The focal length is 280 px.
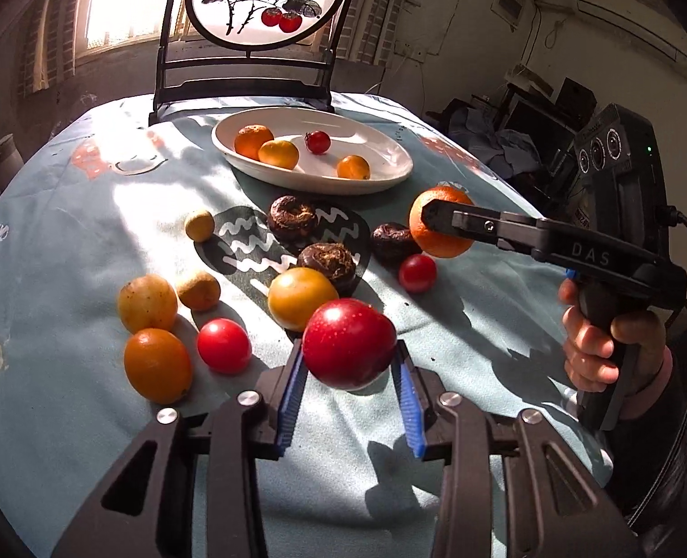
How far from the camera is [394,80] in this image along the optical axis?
106.2cm

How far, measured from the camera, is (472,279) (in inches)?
9.43

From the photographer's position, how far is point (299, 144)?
0.351 meters

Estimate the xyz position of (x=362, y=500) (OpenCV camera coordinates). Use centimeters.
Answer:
(0.9, 11.2, 10.7)

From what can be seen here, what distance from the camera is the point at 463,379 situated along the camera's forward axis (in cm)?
17.0

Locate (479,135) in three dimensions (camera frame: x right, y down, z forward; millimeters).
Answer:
(603, -640, 1017)

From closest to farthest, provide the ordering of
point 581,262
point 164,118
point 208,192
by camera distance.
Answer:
point 581,262, point 208,192, point 164,118

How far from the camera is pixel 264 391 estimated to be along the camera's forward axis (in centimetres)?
8.6

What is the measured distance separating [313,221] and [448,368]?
155 millimetres

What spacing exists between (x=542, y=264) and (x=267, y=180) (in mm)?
328

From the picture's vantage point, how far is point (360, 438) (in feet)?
0.436

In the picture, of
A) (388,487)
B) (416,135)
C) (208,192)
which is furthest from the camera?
(416,135)

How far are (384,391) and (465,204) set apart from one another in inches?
4.58

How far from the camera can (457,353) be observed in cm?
18.5

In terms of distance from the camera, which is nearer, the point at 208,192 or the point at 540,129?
the point at 208,192

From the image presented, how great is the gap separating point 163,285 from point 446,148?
21.23 inches

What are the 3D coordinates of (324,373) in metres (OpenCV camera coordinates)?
(-0.007, 0.036, 0.101)

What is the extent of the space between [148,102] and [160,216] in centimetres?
49.4

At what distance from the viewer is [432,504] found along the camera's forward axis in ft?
0.346

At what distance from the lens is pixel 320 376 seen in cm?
10.4

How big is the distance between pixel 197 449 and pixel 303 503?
73 mm

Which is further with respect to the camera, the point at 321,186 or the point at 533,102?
the point at 533,102

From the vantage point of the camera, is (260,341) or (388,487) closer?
(388,487)
